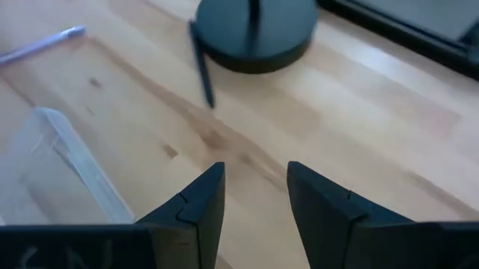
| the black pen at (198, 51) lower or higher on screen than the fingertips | higher |
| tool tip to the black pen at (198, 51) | 25 centimeters |
